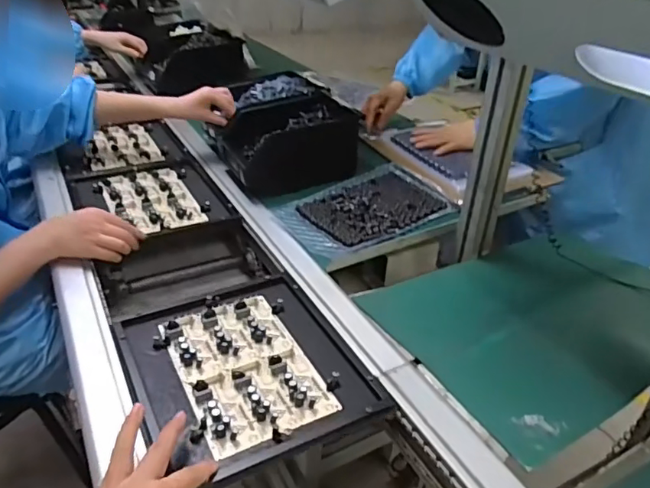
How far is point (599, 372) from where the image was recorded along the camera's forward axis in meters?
0.604

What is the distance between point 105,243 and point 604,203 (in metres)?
0.858

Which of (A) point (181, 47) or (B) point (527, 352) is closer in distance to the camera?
(B) point (527, 352)

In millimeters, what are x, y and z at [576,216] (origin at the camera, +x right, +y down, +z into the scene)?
(474, -51, 1000)

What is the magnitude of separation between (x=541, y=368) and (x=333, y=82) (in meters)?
0.883

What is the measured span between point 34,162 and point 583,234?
1.006m

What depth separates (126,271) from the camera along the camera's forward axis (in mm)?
892

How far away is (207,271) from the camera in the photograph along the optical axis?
33.95 inches

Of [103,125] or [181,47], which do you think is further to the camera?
[181,47]

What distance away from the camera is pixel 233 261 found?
2.866ft

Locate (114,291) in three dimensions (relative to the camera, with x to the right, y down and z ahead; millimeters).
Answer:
(-308, 69, 775)

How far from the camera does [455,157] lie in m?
0.929

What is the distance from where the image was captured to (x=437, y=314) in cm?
68.2

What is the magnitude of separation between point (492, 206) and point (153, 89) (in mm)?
869

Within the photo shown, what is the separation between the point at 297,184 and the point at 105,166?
0.348m

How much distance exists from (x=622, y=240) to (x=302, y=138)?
64.4 cm

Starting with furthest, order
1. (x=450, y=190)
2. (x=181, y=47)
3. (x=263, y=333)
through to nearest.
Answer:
1. (x=181, y=47)
2. (x=450, y=190)
3. (x=263, y=333)

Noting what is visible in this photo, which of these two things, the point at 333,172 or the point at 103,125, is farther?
the point at 103,125

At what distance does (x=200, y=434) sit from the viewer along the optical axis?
0.504 m

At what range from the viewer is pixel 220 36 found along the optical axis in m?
1.276

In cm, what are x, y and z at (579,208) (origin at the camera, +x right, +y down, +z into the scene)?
(47.6, -6.7, 99.3)

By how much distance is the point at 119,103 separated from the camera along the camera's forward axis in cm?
97.9

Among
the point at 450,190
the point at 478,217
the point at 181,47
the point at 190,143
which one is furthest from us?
the point at 181,47
